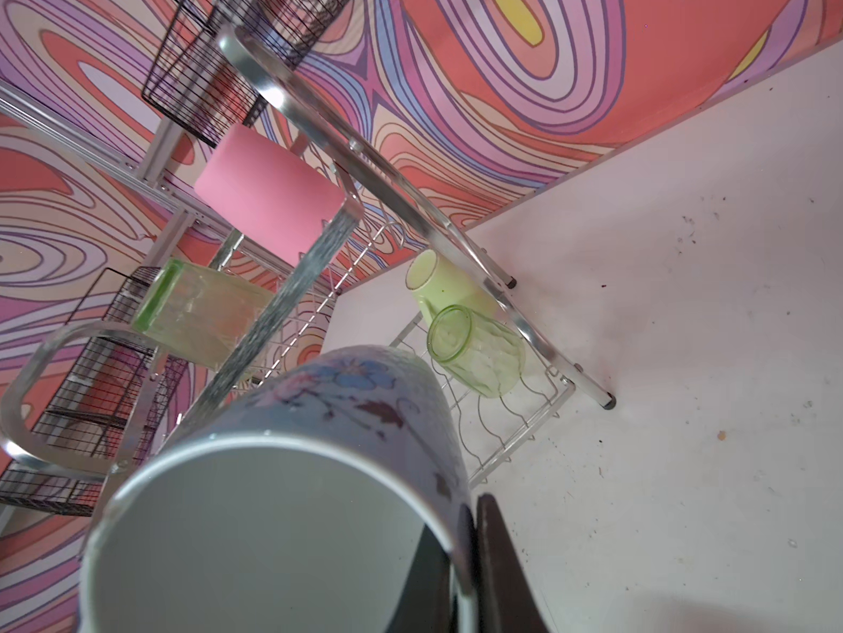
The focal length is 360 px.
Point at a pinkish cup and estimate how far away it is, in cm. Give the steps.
Location: (259, 184)
Edges: (240, 230), (293, 155)
Apparent size = √((293 − 240)² + (230 − 155)²) = 92 px
Physical size ≈ 6.7 cm
Depth = focal length × physical size / apparent size = 360 × 6.7 / 92 = 26.2 cm
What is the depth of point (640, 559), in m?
0.306
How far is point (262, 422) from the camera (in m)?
0.069
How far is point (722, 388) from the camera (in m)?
0.320
